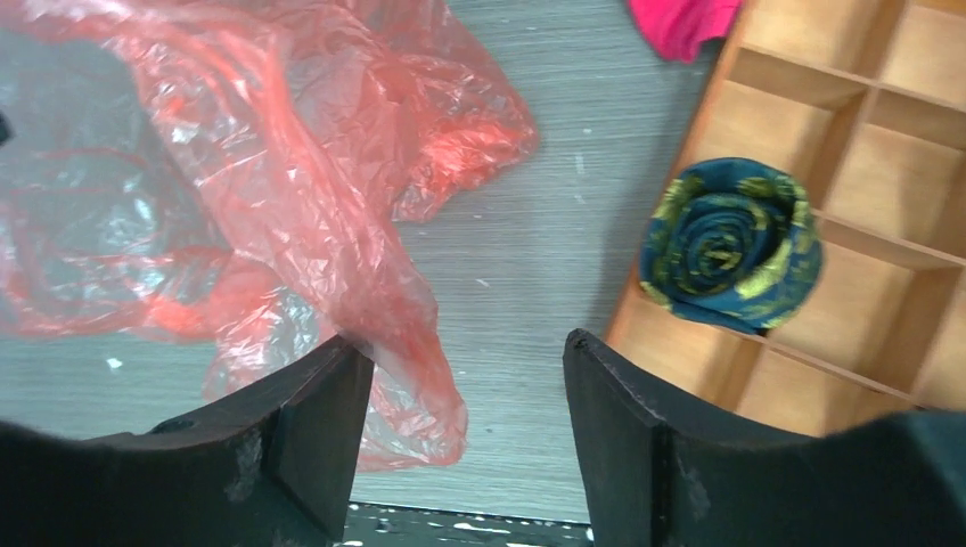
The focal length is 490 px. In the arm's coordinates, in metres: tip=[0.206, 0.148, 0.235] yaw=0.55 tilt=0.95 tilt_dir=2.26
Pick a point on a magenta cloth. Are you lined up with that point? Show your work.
Magenta cloth: at (679, 23)
Where the gripper would land, going straight down: (528, 320)
Gap right in the picture ≈ 0.108 m
Gap up in the picture ≈ 0.206 m
Picture right, in the arm's axes = (cos(yaw), sin(yaw)) = (cos(0.55), sin(0.55)) = (0.853, 0.523)
Picture up, in the arm's axes = (-sin(yaw), cos(yaw)) = (-0.523, 0.853)
Move = gap right * picture right + gap up * picture up = 0.108 * (0.853, 0.523) + 0.206 * (-0.523, 0.853) = (-0.016, 0.232) m
Goal = tip + move = (0.206, 0.148) + (-0.016, 0.232) = (0.190, 0.380) m
Distance to move = sqrt((-0.016)^2 + 0.232^2) = 0.233 m
Lined up (within 0.02 m)? 0.233 >= 0.02, so no
